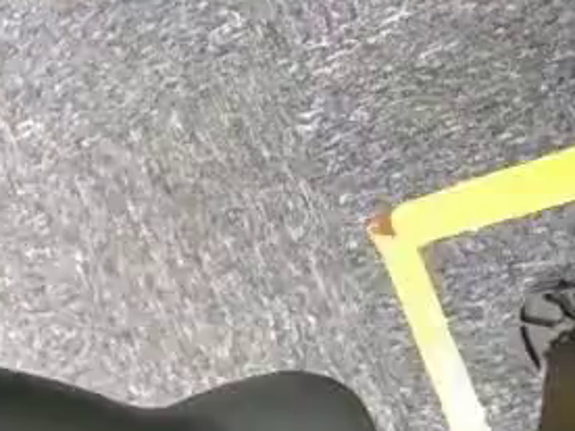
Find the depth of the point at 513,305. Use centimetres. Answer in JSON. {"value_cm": 80.5}
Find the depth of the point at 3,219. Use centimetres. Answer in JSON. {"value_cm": 132.3}
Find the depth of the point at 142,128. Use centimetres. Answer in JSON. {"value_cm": 107.0}
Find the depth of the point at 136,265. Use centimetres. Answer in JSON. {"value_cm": 115.7}
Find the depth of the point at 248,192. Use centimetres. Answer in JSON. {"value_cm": 98.6}
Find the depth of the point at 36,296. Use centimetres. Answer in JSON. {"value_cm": 132.3}
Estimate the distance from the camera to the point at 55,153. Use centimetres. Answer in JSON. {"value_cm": 120.0}
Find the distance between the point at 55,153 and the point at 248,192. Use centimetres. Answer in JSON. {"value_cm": 34.2}
